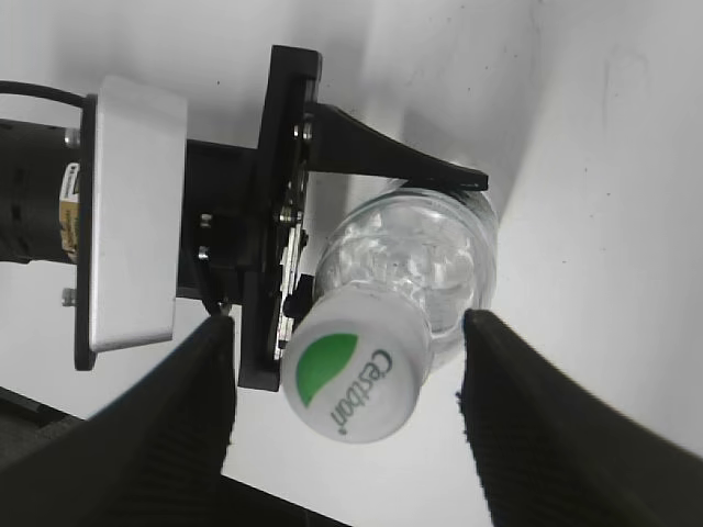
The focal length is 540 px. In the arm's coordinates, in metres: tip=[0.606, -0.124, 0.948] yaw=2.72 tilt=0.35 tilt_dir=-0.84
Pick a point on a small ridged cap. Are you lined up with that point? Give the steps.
Small ridged cap: at (355, 378)
Spot straight below the gripper: (348, 355)
Offset right in the picture ≈ 0.004 m
Offset up in the picture ≈ -0.002 m
Picture right, in the arm's axes = (cos(yaw), sin(yaw)) = (cos(2.72), sin(2.72)) = (-0.912, 0.409)
Picture up, in the arm's axes = (-sin(yaw), cos(yaw)) = (-0.409, -0.912)
Move = offset right × picture right + offset up × picture up = 0.004 × (-0.912, 0.409) + (-0.002) × (-0.409, -0.912) = (-0.003, 0.003) m
Goal = tip + move = (0.606, -0.124) + (-0.003, 0.003) = (0.603, -0.121) m
Distance to move = √((-0.003)² + 0.003²) = 0.004 m
Lined up (within 0.02 m)? 0.004 < 0.02, so yes
